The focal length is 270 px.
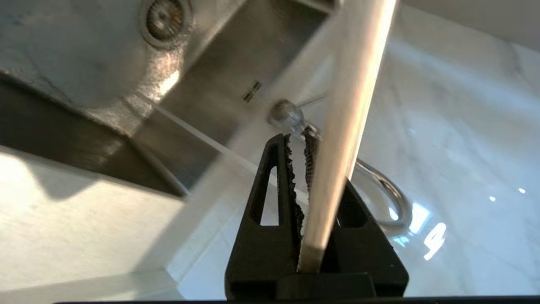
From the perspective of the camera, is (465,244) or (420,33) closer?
(465,244)

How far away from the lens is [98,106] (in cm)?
48.9

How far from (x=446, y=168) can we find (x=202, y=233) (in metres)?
0.52

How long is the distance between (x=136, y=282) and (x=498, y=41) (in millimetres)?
926

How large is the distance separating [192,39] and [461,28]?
633 mm

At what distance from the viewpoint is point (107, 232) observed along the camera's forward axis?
367mm

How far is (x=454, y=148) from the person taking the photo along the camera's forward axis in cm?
55.3

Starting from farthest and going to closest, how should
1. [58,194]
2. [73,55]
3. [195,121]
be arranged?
[195,121], [73,55], [58,194]

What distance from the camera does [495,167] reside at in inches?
21.13

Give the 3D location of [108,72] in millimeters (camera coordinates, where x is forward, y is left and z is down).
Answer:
(474, 281, -142)

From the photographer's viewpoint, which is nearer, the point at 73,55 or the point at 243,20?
the point at 73,55

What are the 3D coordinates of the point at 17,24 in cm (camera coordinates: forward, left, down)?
(35.2, 32.6, -16.7)

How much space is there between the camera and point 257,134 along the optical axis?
56.5cm

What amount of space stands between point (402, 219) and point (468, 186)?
0.668 feet

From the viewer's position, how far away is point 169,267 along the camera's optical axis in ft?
1.88

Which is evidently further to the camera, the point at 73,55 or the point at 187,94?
the point at 187,94

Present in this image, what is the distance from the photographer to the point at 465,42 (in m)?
0.64

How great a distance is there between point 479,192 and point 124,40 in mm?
714

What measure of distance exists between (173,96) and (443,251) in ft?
2.02

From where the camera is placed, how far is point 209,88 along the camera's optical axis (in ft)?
1.89

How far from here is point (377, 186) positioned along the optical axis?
485mm

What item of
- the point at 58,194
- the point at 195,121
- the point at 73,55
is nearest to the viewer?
the point at 58,194

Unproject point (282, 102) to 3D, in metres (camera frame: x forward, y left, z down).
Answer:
(0.522, -0.024, -0.098)
